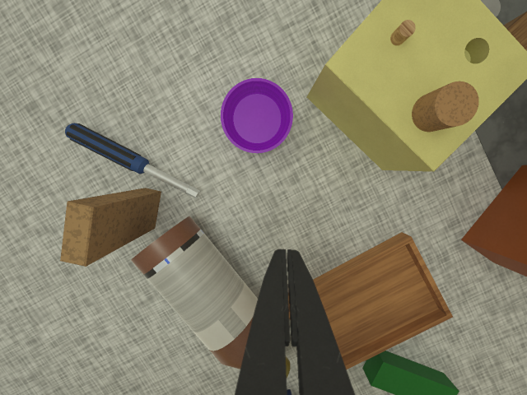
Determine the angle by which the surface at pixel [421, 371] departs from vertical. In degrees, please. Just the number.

0

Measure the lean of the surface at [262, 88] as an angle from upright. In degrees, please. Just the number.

36

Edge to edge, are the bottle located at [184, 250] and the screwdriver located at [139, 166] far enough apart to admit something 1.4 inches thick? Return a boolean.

False

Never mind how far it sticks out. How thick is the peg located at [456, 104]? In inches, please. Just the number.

0.9

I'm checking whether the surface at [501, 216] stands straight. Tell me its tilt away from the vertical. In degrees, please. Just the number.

0

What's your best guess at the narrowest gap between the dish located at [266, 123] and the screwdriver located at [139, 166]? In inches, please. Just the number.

2.0

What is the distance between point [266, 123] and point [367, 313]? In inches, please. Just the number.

8.2

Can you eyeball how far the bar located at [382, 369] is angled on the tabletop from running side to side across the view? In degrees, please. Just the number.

22

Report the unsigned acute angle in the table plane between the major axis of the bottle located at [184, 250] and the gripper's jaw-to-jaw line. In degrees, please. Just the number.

50

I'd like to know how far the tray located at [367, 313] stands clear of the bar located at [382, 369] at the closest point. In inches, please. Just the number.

0.2

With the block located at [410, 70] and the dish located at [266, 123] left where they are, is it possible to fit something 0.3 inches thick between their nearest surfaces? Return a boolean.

True

